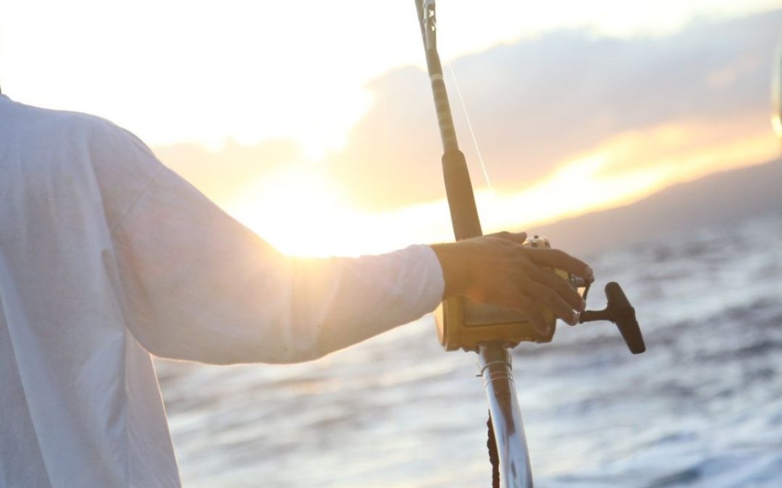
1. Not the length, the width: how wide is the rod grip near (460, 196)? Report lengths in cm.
3.1 cm
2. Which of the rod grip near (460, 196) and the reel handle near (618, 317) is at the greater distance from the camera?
The rod grip
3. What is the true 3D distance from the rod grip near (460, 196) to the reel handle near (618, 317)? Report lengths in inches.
12.7 in
